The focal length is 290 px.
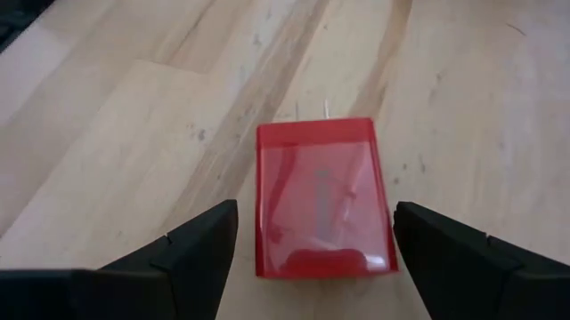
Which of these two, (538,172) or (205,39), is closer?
(538,172)

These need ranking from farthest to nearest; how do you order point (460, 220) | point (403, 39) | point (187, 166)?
point (403, 39) > point (187, 166) > point (460, 220)

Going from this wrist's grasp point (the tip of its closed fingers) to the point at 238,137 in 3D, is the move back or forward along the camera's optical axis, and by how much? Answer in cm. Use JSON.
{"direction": "forward", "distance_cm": 2.5}

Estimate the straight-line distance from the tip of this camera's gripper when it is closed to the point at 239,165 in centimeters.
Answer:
4.1

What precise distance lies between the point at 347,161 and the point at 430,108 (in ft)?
0.20

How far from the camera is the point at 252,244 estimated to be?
0.11 meters

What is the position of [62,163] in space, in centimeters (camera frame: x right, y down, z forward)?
(-10.7, 0.1, 13.6)

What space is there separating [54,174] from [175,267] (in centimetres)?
11.4

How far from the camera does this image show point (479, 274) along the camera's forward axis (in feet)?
0.21

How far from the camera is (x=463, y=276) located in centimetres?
6.9

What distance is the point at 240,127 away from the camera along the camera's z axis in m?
0.14

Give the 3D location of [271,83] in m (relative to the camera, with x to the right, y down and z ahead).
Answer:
(-0.008, -0.040, 0.146)

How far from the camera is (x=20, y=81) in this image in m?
0.16

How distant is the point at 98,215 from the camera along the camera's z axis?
0.404 ft

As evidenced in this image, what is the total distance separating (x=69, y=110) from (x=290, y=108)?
11.7 centimetres

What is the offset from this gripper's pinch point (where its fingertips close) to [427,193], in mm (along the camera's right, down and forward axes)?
(46, -6, 6)

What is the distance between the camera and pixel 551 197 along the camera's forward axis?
0.11 metres

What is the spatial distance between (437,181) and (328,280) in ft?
0.20

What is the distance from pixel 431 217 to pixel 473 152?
55 mm

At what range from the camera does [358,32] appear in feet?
0.51

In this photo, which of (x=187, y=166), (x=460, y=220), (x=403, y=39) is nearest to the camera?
(x=460, y=220)

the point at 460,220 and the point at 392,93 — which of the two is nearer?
the point at 460,220

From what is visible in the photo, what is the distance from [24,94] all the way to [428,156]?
0.694 ft

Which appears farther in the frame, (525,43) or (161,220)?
(525,43)

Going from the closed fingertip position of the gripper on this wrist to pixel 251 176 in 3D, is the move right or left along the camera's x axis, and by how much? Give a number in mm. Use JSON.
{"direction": "left", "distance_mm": 26}

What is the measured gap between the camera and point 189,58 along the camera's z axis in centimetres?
15.9

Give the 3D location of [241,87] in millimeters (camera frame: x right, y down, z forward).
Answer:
(-23, -38, 147)
